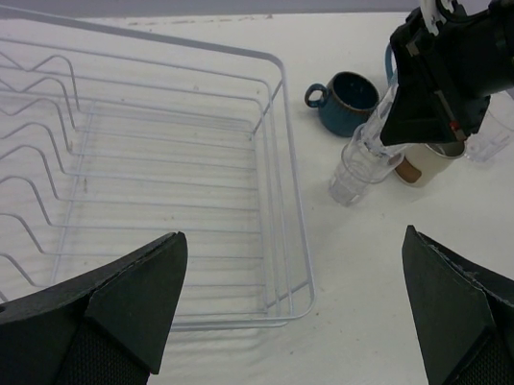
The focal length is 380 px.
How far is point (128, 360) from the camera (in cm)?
10.2
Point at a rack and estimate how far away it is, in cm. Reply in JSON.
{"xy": [127, 148], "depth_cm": 44.4}
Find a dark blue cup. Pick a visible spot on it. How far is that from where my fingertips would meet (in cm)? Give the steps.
Where the fingertips would meet: at (290, 258), depth ≈ 14.8 cm
Dark blue cup: at (354, 93), depth ≈ 57.3 cm
Ahead = object depth - fingertip depth = 57.3 - 14.8 = 42.5 cm
Right of the fingertips ≈ 7.3 cm
Down from the fingertips ≈ -18.2 cm
Total distance = √(ahead² + right² + down²) = √(42.5² + 7.3² + (-18.2)²) = 46.8 cm
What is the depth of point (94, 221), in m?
0.387
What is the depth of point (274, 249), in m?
0.434
